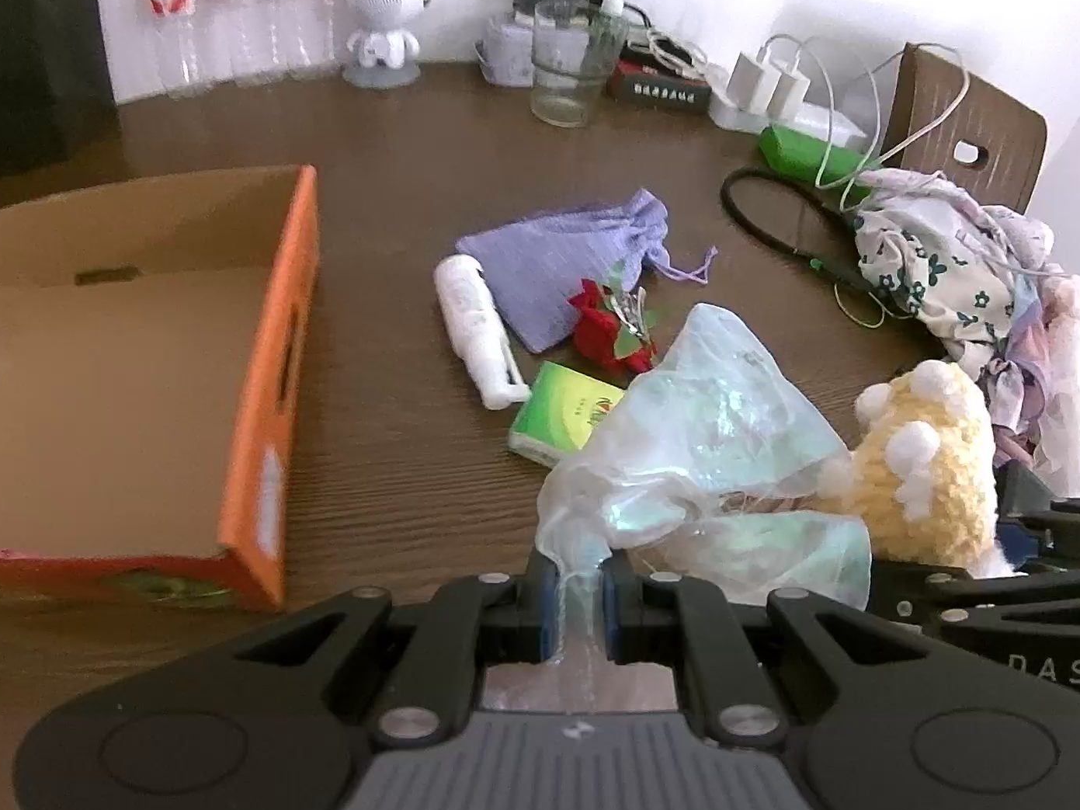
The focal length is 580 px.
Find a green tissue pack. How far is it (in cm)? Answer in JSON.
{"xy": [567, 414], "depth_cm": 28.3}
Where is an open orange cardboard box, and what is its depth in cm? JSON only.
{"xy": [276, 387], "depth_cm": 22.6}
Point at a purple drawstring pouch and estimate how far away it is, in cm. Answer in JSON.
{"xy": [563, 255], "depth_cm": 34.1}
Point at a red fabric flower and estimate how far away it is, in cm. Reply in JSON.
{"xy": [613, 328], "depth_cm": 29.9}
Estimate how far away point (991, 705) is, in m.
0.051
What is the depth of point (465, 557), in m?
0.252
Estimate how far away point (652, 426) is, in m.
0.157
